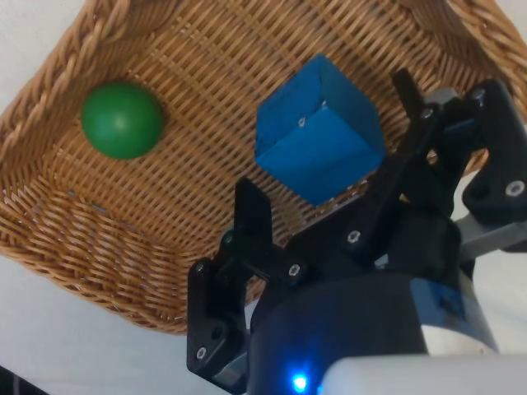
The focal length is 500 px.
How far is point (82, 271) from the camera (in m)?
0.34
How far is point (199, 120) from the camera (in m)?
0.31
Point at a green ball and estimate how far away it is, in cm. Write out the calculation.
Pixel: (123, 119)
Edge pixels: (81, 120), (163, 120)
Size in the image = 163 - 81 = 82 px
Actual size ≈ 4.3 cm
Distance from the camera = focal length × actual size / size in the image = 500 × 4.3 / 82 = 26.2 cm
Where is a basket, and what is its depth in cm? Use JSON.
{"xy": [116, 230], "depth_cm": 36.3}
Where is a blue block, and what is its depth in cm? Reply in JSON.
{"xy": [321, 141], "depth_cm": 24.5}
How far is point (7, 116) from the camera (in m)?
0.25
